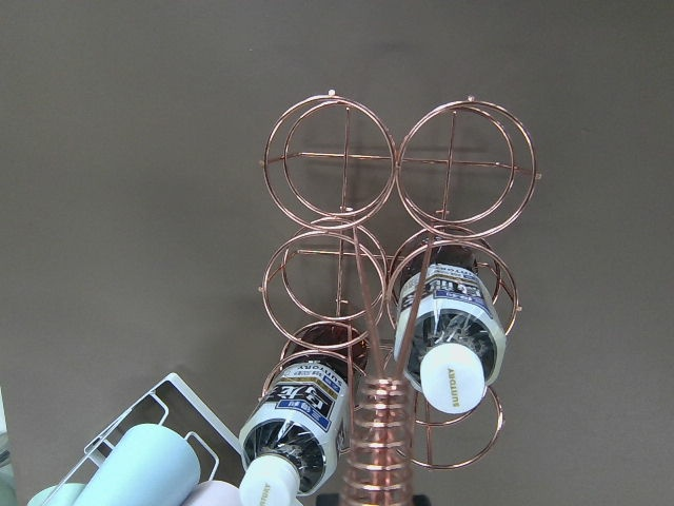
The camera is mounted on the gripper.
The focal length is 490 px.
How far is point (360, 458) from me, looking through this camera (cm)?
about 21 cm

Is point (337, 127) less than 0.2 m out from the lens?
no

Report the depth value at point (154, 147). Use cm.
about 46 cm

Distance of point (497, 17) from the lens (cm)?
about 41 cm

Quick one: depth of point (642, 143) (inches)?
about 16 in

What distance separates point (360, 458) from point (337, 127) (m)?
about 0.31 m

